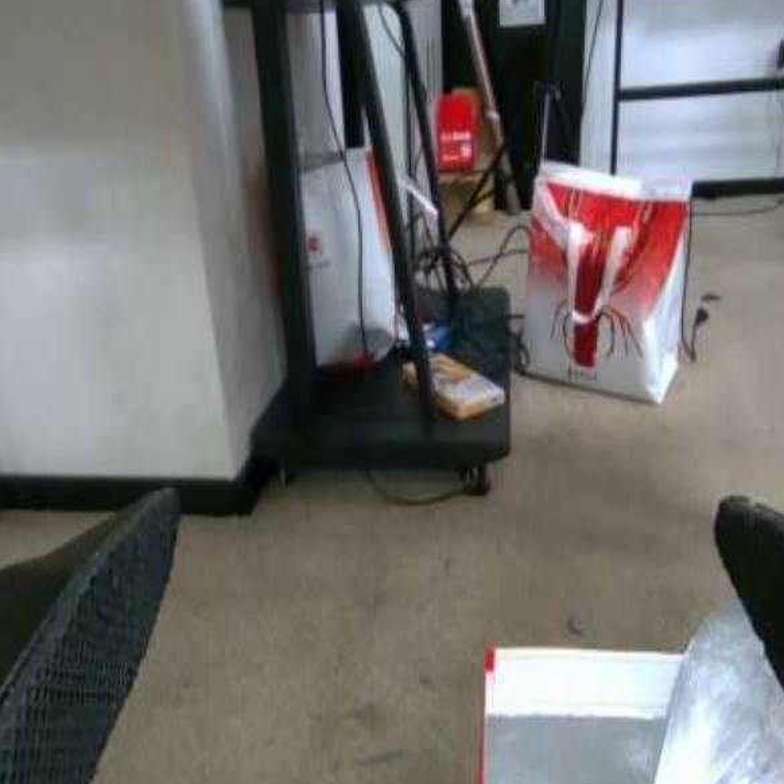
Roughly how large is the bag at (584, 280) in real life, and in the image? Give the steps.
Actual size ≈ 28.1 cm
Edge pixels: (528, 276), (682, 289)
Size in the image = sqrt((682 - 528)^2 + (289 - 276)^2) = 155 px
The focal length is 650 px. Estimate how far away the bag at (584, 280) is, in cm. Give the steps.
Depth = focal length * actual size / size in the image = 650 * 28.1 / 155 = 117.8 cm
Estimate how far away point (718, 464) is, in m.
1.055
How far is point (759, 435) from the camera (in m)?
1.116
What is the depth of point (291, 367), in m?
1.048
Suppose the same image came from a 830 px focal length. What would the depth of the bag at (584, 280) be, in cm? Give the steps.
Depth = focal length * actual size / size in the image = 830 * 28.1 / 155 = 150.5 cm
